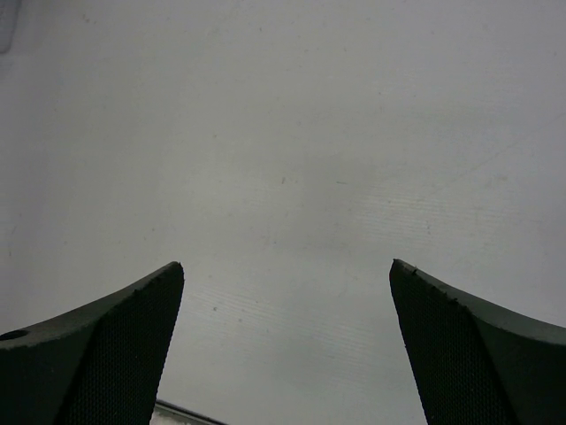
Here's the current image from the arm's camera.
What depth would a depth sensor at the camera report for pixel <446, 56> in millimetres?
346
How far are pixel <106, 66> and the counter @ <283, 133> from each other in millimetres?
276
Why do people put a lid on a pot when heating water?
A lid keeps heat and steam in, so the water boils sooner.
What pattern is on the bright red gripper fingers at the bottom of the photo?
The fingers are black, not red, with a fine texture.
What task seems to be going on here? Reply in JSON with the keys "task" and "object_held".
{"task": "unclear; the open gripper is facing a mostly bare pale surface", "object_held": null}
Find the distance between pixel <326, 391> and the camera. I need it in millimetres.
342
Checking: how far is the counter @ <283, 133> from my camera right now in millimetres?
384
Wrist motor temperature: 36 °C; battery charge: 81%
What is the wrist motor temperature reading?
36 °C
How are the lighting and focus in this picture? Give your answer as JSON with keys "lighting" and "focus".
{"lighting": "dim and grey", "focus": "a little soft"}
